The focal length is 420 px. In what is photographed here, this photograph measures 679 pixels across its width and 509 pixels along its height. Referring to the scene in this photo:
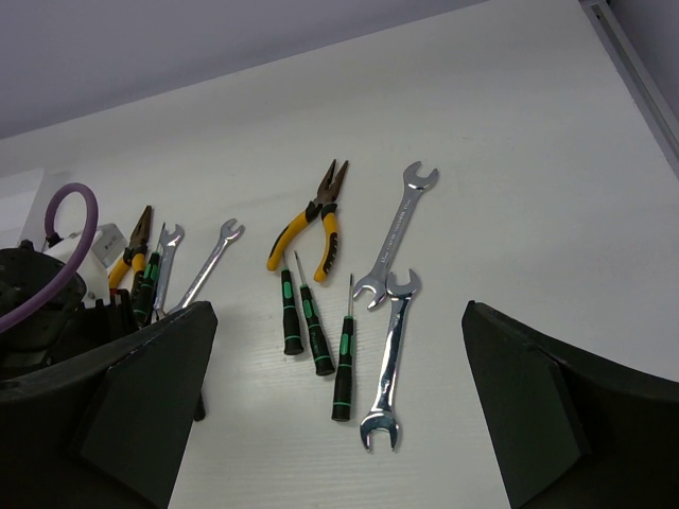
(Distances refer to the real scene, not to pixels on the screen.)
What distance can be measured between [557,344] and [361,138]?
457mm

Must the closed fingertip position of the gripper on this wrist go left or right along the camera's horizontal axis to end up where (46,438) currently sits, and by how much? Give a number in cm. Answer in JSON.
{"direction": "left", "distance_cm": 4.7}

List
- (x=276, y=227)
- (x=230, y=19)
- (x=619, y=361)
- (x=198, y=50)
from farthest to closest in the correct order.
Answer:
(x=198, y=50) > (x=230, y=19) > (x=276, y=227) > (x=619, y=361)

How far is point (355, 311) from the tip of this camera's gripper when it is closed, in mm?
273

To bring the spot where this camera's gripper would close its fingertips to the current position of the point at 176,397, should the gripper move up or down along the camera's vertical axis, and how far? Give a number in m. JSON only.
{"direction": "down", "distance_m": 0.020}

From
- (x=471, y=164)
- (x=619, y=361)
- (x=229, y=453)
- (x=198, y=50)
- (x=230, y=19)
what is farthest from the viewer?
(x=198, y=50)

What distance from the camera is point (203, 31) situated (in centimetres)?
62.7

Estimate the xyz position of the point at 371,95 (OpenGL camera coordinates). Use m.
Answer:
(0.048, 0.209, -0.554)

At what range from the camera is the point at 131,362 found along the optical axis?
92mm

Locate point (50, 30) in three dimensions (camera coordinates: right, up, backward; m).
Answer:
(-0.427, 0.333, -0.617)

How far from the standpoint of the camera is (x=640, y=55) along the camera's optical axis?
49.7cm

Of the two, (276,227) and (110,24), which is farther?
(110,24)

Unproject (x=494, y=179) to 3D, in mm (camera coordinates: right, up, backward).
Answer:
(169, 78, -444)

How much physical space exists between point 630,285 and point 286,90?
489 millimetres

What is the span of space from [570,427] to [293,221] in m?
0.41

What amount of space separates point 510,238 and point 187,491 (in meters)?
0.39

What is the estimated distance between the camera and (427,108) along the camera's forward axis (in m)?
0.52

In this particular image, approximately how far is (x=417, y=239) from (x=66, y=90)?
67.0cm

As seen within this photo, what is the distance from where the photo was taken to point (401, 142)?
503 mm

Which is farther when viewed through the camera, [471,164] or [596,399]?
[471,164]

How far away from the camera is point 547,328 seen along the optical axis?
0.36m

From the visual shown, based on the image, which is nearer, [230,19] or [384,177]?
[384,177]

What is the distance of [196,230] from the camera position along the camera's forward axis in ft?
1.73

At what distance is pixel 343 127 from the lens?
54.1 centimetres

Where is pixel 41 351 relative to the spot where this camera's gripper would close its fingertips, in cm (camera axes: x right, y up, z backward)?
(-19.3, -4.4, -12.2)

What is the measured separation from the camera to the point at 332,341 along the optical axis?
41.0 centimetres

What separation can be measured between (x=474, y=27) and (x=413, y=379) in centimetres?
47.6
